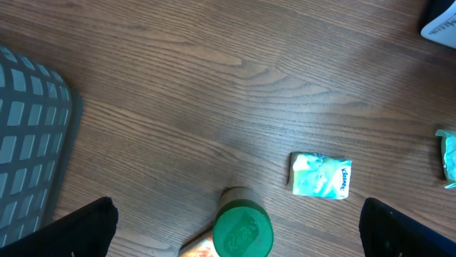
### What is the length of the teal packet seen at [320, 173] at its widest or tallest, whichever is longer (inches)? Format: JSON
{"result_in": 3.0}

